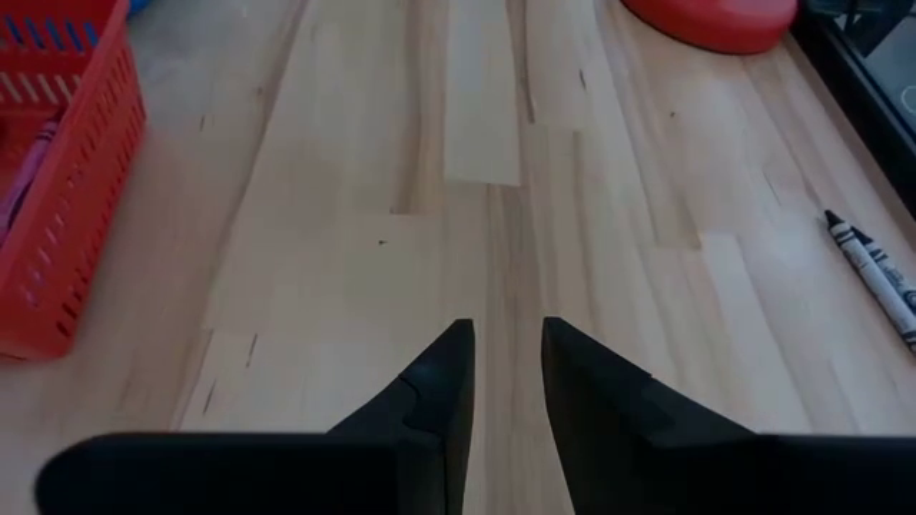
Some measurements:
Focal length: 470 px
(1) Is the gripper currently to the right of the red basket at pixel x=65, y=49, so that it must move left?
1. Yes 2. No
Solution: 1
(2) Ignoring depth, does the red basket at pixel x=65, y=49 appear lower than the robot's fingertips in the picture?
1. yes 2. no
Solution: 2
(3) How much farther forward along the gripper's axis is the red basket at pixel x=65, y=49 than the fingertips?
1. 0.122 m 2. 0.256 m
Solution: 1
